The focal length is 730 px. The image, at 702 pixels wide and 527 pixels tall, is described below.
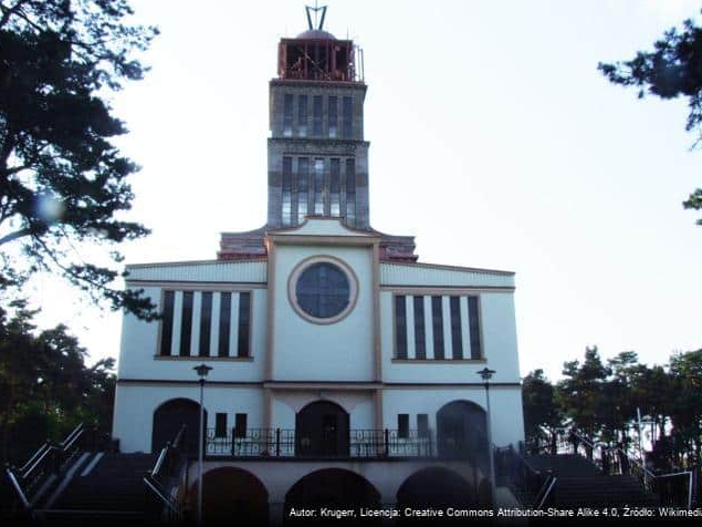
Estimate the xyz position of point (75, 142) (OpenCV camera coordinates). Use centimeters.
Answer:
(-619, -272, 1610)

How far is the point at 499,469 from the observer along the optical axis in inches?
913

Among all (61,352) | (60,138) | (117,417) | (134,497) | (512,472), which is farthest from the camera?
(61,352)

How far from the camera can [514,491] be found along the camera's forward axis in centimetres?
2172

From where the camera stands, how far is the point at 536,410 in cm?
5367

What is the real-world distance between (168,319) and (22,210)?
503 inches

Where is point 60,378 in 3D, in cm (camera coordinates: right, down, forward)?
(-1658, 653, 4082)

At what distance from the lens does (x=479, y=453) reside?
942 inches

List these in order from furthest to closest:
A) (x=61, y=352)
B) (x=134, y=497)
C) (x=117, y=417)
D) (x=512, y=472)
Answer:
(x=61, y=352), (x=117, y=417), (x=512, y=472), (x=134, y=497)

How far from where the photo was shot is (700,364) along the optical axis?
142 ft

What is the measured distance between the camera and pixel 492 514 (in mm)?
20571

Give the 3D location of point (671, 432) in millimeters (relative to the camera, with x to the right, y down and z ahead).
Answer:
(19201, 10109, 44423)

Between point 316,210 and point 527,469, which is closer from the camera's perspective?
point 527,469

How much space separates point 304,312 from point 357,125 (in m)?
19.3

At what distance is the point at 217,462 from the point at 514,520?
385 inches

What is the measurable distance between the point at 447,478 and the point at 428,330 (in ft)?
20.3

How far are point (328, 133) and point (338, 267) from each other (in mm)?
17171

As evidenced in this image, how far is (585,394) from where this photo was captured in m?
44.9

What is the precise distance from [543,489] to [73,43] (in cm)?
1644

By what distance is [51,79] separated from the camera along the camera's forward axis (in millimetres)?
15196

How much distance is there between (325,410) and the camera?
92.7 feet

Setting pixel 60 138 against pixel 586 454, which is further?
pixel 586 454

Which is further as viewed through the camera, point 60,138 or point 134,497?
point 134,497
